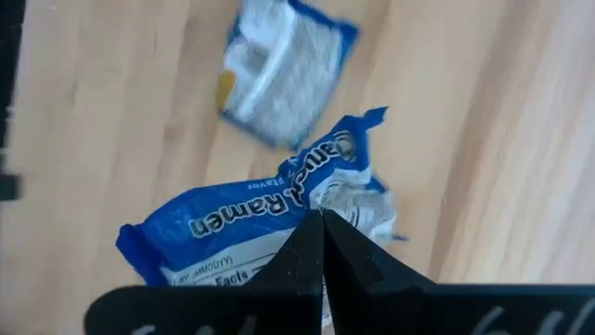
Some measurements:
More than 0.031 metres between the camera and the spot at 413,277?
yes
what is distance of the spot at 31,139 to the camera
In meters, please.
0.30 metres.
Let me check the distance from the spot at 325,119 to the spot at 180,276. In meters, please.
The distance is about 0.23 metres.
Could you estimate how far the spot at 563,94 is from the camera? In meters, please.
0.31 metres, roughly.
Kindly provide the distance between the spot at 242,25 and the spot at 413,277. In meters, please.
About 0.26 metres, straight-line.
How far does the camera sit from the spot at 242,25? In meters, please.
Roughly 0.26 metres from the viewpoint.
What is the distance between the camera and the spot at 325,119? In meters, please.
About 0.31 metres.
